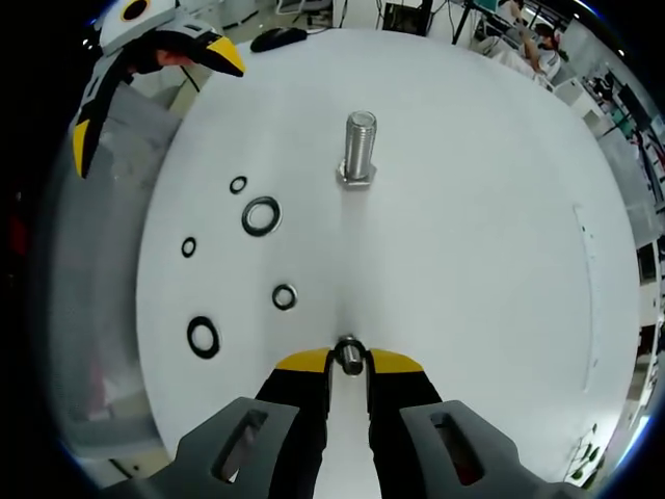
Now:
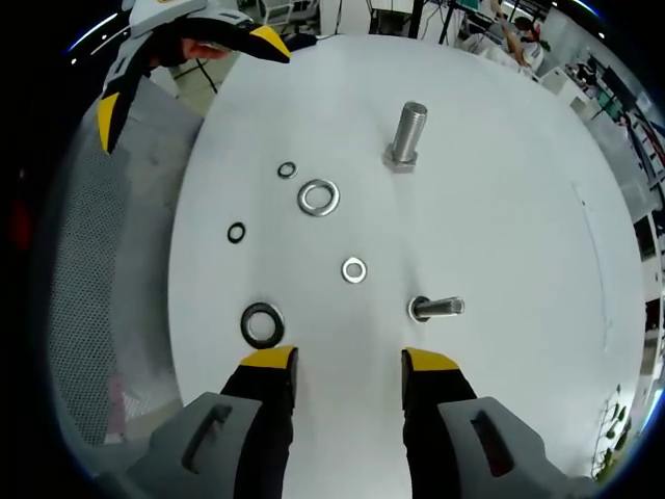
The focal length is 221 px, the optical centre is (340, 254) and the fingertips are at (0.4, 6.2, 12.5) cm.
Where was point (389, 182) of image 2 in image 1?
[338, 201]
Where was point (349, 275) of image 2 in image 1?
[280, 301]
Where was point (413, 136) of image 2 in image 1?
[363, 151]
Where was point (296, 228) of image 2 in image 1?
[238, 246]
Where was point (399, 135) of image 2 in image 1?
[351, 150]
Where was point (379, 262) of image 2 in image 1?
[312, 290]
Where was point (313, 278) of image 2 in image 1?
[247, 299]
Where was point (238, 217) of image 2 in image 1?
[191, 232]
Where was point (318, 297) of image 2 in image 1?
[250, 318]
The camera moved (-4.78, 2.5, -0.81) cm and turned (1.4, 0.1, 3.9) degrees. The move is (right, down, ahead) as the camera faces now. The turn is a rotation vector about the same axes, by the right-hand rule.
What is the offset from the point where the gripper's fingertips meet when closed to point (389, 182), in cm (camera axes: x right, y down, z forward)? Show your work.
Match in image 1: (338, 201)
Lens distortion: small
Without the rotation = (338, 201) rotated by (-1.4, -0.1, -3.9) degrees = (334, 207)
Shift in x = 334 − 389 = -55 px
Pixels from centre = 334 − 340 = -6 px
Depth = (focal length × move right − pixels from centre × move ahead) / shift = (221 × (-4.78) − (-6) × (-0.81)) / (-55) = (-1056.38 − 4.86) / (-55) = -1061.24 / (-55) = 19.3 cm
Right of the camera ≈ 4.5 cm
Down from the camera ≈ -6.6 cm
Offset = (right, down, depth) − fingertips = (4.5, -6.6, 19.3) − (0.4, 6.2, 12.5) = (4.1, -12.8, 6.8) cm
Is that point where the fingertips would close? no
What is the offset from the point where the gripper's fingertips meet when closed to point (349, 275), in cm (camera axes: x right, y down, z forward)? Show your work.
Match in image 1: (280, 301)
Lens distortion: small
Without the rotation = (280, 301) rotated by (-1.4, -0.1, -3.9) degrees = (283, 311)
Shift in x = 283 − 349 = -66 px
Pixels from centre = 283 − 340 = -57 px
Depth = (focal length × move right − pixels from centre × move ahead) / shift = (221 × (-4.78) − (-57) × (-0.81)) / (-66) = (-1056.38 − 46.17) / (-66) = -1102.55 / (-66) = 16.7 cm
Right of the camera = (x − centre x) × depth / focal length = (349 − 340) × 16.7 / 221 = 0.7 cm
Down from the camera = (y − centre y) × depth / focal length = (275 − 254) × 16.7 / 221 = 1.6 cm
Offset = (right, down, depth) − fingertips = (0.7, 1.6, 16.7) − (0.4, 6.2, 12.5) = (0.3, -4.6, 4.2) cm
Is that point where the fingertips would close? no
